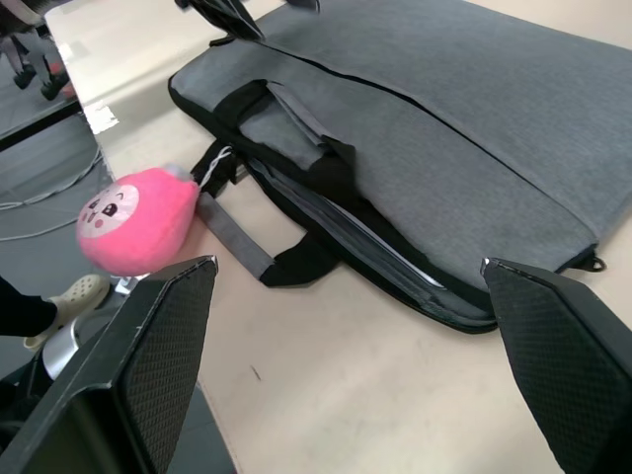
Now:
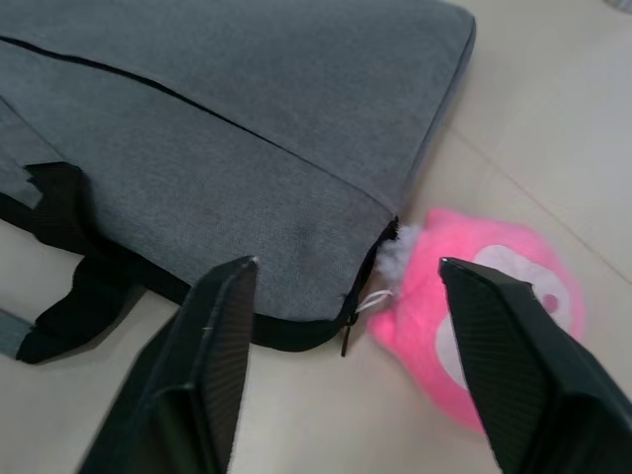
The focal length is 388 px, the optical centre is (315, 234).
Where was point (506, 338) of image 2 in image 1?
on the gripper
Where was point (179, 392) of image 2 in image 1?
on the gripper
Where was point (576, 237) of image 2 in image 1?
out of view
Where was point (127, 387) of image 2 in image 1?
on the gripper
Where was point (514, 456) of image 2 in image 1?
on the gripper
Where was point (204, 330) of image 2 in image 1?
on the gripper
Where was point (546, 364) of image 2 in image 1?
on the gripper
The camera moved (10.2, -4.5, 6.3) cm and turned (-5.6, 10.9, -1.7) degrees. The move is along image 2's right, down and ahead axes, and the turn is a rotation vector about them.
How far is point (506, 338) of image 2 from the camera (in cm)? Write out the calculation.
Match in image 1: it moves with the camera, so can't triangulate
Depth ≈ 7.1 cm
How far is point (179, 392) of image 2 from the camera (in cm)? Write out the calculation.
Match in image 1: it moves with the camera, so can't triangulate
Depth ≈ 5.8 cm
